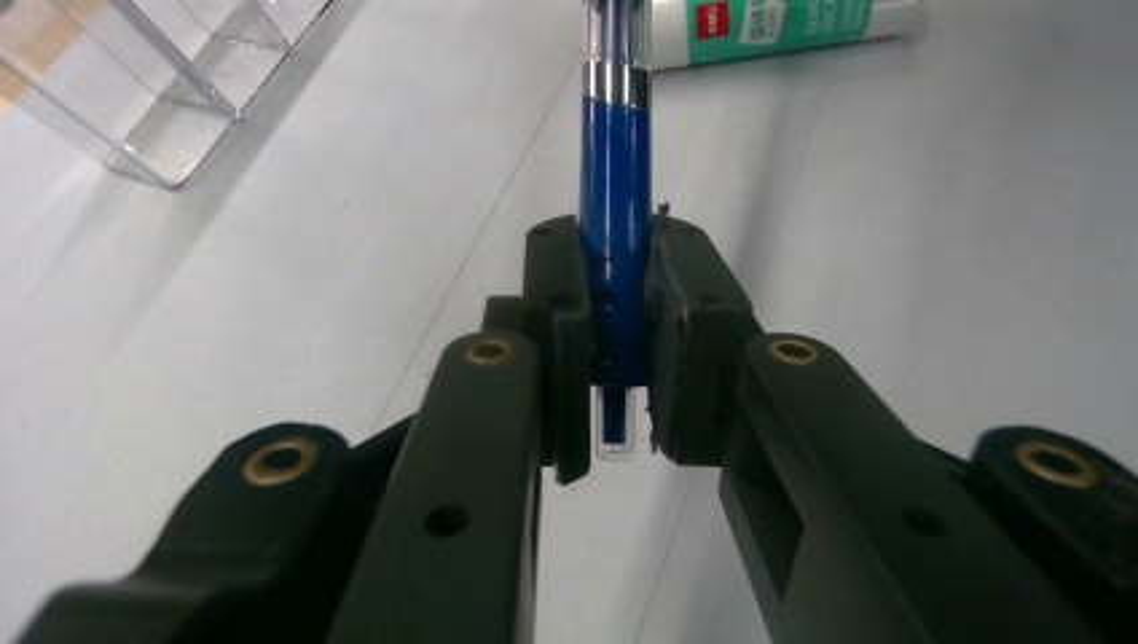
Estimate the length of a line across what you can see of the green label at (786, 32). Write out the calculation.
True span ≈ 5.6 cm
Endpoints: (688, 32), (862, 32)
Span in pixels = 862 - 688 = 174 px
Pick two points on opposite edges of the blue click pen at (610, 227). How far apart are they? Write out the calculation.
True span ≈ 1.2 cm
Endpoints: (580, 227), (647, 228)
Span in pixels = √((647 - 580)² + (228 - 227)²) = 67 px
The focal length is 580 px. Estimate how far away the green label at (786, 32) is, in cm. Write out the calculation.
Distance from the camera = focal length × true span / span in pixels = 580 × 5.6 / 174 = 18.7 cm
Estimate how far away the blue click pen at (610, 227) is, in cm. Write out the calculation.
Distance from the camera = focal length × true span / span in pixels = 580 × 1.2 / 67 = 10.4 cm
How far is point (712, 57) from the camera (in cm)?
19.8
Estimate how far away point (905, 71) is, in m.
0.187
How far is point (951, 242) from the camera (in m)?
0.159
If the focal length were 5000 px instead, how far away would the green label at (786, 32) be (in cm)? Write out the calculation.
Distance from the camera = focal length × true span / span in pixels = 5000 × 5.6 / 174 = 160.9 cm
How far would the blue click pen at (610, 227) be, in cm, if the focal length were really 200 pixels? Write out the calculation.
Distance from the camera = focal length × true span / span in pixels = 200 × 1.2 / 67 = 3.6 cm
